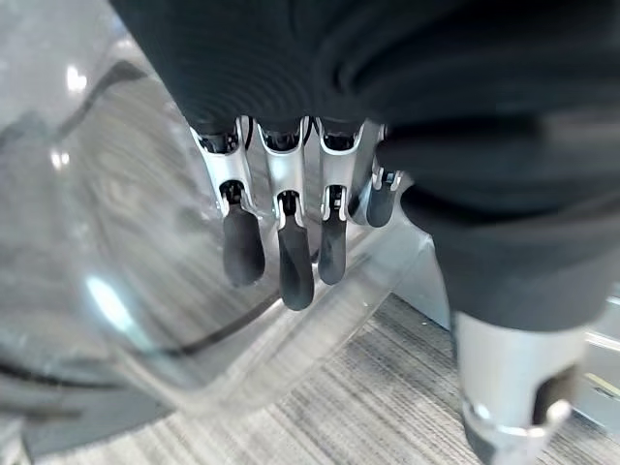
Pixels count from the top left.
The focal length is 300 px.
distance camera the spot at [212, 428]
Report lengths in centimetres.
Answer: 50 cm
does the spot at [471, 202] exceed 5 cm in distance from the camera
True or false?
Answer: true
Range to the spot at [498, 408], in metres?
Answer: 0.10 m
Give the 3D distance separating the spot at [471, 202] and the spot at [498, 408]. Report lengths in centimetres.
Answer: 8 cm
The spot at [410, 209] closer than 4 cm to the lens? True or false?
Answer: false
